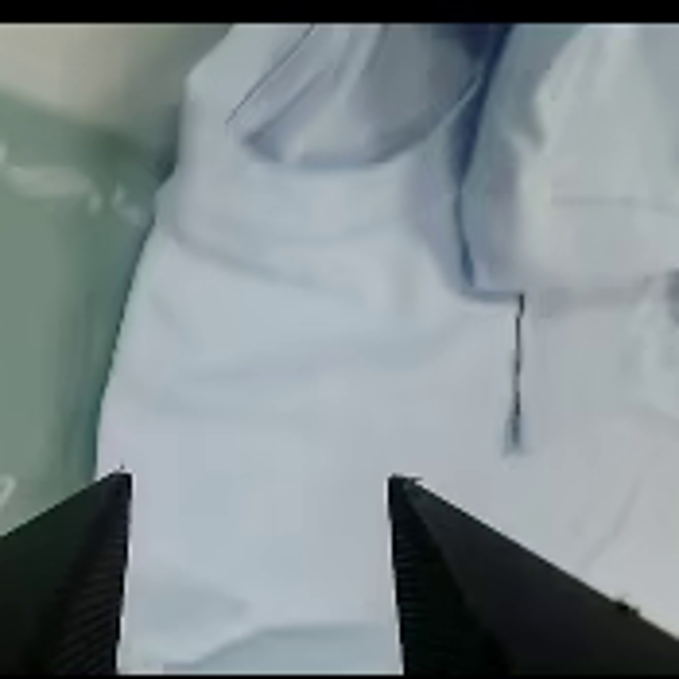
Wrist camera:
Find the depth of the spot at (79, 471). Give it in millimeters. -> 270 mm
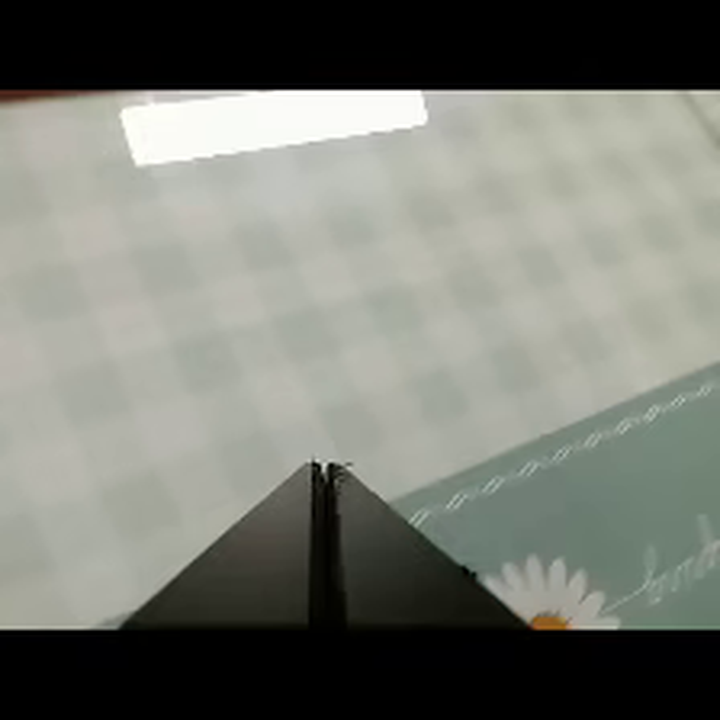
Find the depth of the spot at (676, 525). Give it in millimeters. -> 607 mm
